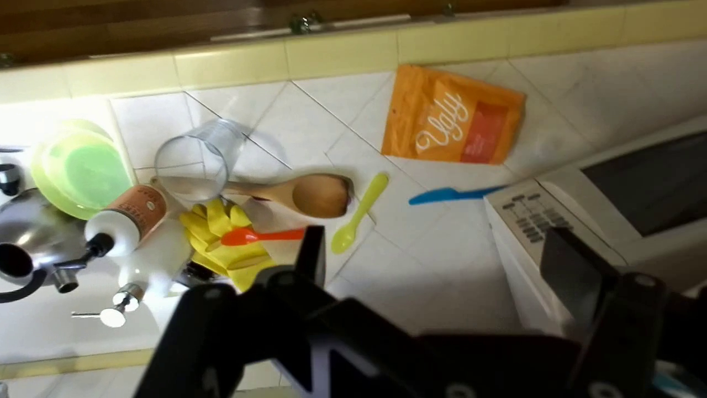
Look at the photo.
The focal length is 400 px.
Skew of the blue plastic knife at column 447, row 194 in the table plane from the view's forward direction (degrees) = 85
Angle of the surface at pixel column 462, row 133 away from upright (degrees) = 79
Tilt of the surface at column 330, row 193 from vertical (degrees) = 67
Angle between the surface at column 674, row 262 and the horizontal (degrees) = 3
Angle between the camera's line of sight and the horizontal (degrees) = 64
